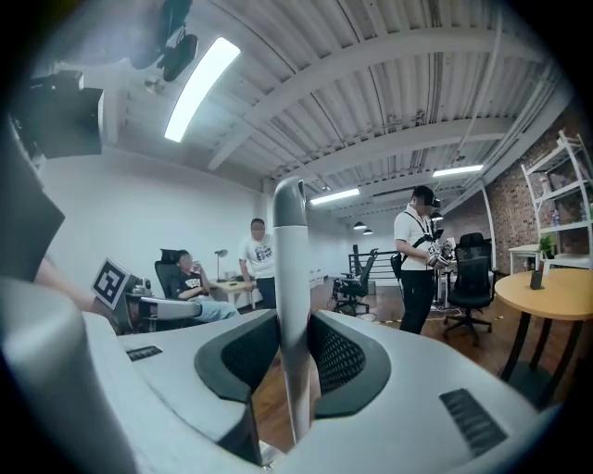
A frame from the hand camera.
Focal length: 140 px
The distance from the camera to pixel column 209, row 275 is 2.31 meters.
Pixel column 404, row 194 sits 3.85 meters from the camera.
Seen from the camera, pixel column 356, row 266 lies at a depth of 5.04 meters.
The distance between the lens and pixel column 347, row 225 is 6.09 meters.
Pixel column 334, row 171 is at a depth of 2.79 meters.
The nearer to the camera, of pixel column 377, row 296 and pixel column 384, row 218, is pixel column 377, row 296.
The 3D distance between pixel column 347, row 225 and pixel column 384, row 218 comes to 1.73 meters.
